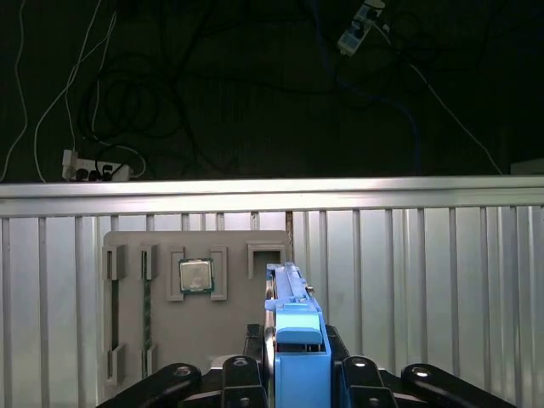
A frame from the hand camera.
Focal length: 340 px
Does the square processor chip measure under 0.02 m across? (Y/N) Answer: N
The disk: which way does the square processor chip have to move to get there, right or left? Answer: right
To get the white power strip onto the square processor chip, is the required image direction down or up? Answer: down
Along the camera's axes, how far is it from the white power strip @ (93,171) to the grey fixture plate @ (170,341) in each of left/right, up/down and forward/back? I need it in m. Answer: 0.508 m to the right, 0.278 m down and 0.792 m back
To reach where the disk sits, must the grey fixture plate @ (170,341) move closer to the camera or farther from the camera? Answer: closer
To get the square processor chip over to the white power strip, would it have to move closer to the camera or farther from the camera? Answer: farther
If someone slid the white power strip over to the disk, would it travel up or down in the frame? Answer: down
